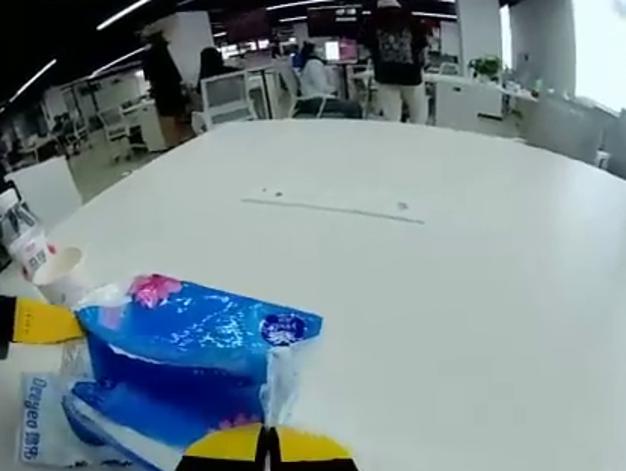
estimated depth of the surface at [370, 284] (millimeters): 327
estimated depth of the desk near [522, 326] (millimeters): 261
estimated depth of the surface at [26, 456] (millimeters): 137
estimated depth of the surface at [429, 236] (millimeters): 397
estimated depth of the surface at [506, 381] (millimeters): 214
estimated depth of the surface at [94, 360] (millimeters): 131
